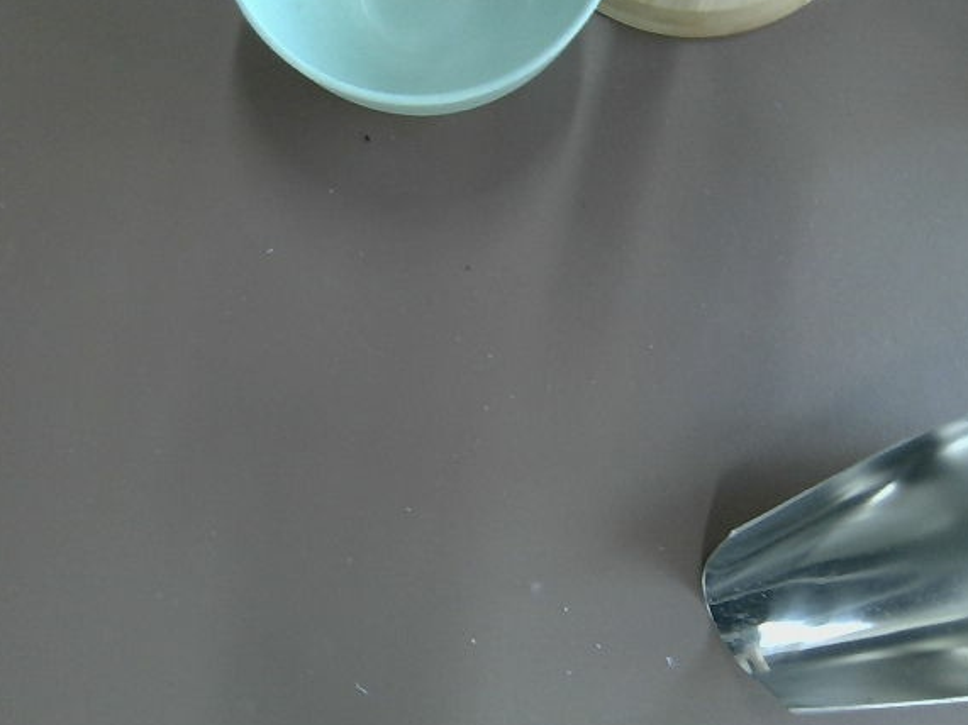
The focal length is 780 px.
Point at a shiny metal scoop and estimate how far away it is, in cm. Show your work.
Pixel: (870, 592)
Opposite edges: (858, 465), (874, 705)
Size in the image = √((874 - 858)² + (705 - 465)²) = 241 px
Physical size ≈ 8.8 cm
Distance from the camera = focal length × physical size / size in the image = 780 × 8.8 / 241 = 28.5 cm
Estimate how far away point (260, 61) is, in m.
0.31
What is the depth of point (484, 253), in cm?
30.7
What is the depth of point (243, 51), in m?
0.31
